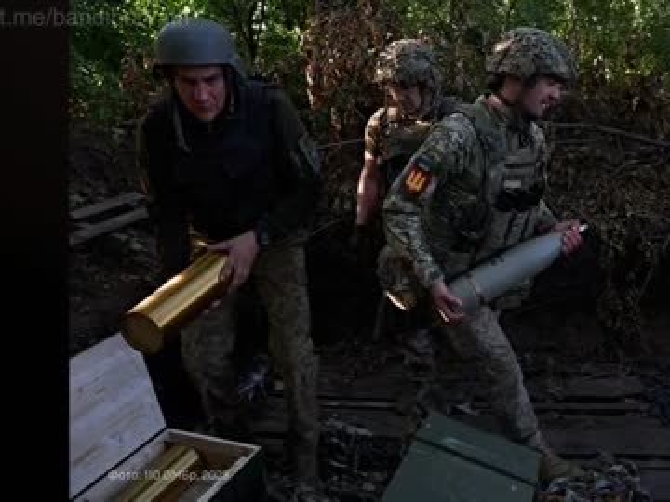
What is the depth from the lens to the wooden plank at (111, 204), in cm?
375.3
